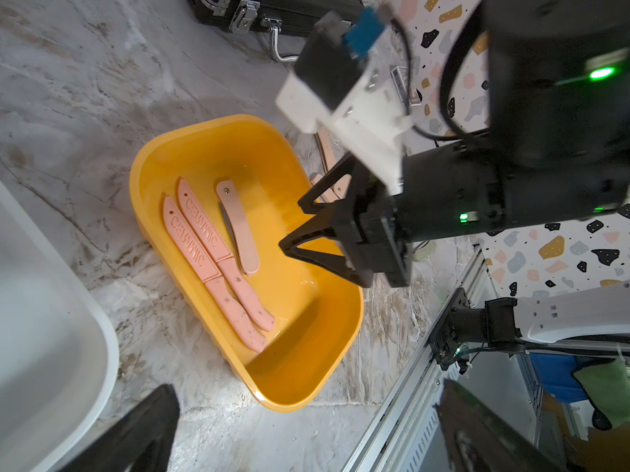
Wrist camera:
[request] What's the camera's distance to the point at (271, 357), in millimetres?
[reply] It's 281 mm away.
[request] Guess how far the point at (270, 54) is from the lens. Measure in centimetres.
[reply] About 37.8 cm.
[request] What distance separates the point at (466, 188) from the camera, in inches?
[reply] 6.2 in or so.
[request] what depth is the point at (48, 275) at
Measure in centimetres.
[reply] 18.8 cm.
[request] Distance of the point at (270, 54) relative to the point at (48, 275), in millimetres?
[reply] Estimated: 352 mm.
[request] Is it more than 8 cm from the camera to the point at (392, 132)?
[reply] yes
